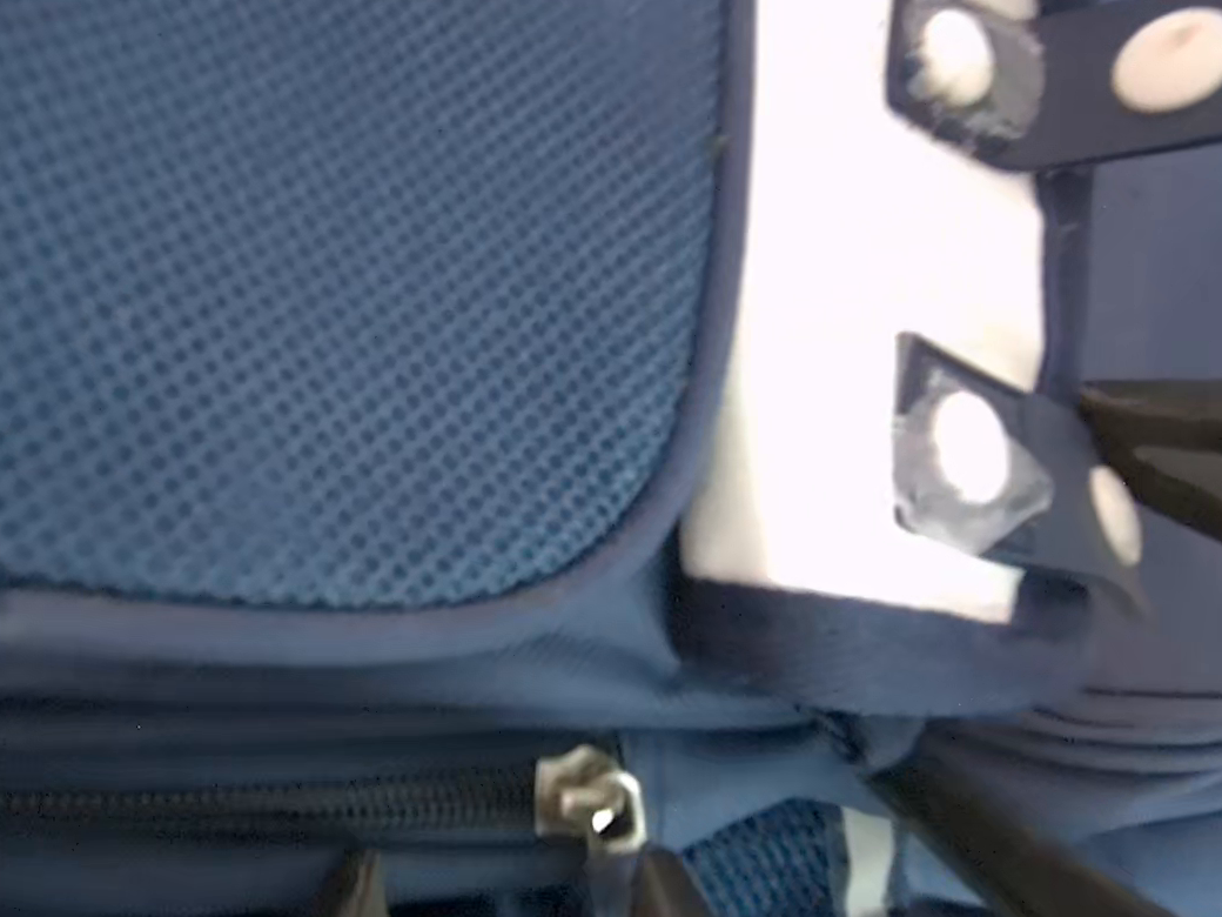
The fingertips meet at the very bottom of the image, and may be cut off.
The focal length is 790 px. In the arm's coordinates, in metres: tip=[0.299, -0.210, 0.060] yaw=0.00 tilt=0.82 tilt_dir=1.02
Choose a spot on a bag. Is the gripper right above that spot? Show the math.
Bag: pixel (81, 397)
Spot straight below the gripper: (481, 891)
Error right in the picture ≈ -0.050 m
Error up in the picture ≈ 0.046 m
Picture right, in the arm's axes = (cos(yaw), sin(yaw)) = (cos(0.00), sin(0.00)) = (1.000, 0.000)
Picture up, in the arm's axes = (-sin(yaw), cos(yaw)) = (0.000, 1.000)
Move = error right × picture right + error up × picture up = -0.050 × (1.000, 0.000) + 0.046 × (0.000, 1.000) = (-0.050, 0.046) m
Target = tip + move = (0.299, -0.210) + (-0.050, 0.046) = (0.249, -0.164) m
Length of the move = √((-0.050)² + 0.046²) = 0.068 m
Lined up (within 0.02 m)? 0.068 ≥ 0.02, so no
